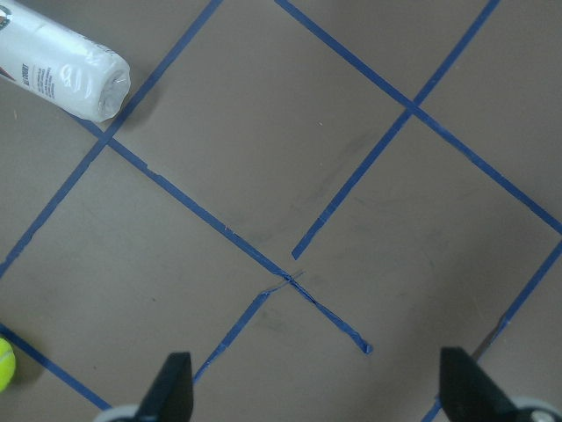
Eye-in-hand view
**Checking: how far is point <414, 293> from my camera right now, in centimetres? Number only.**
46.2

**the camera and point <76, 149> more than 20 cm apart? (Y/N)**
Y.

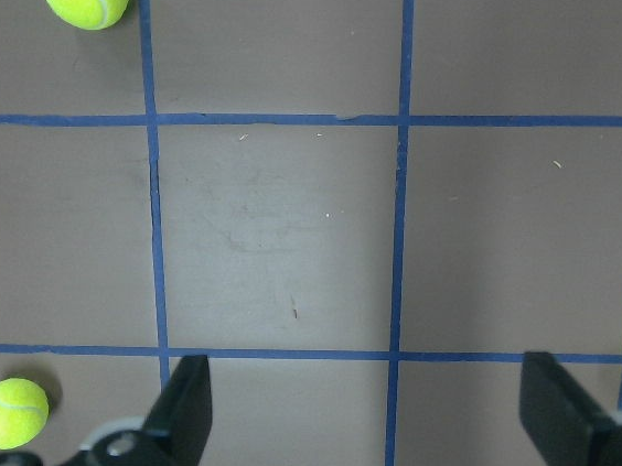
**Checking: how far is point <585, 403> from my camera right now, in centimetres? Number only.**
11.1

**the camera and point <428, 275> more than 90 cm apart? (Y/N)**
N.

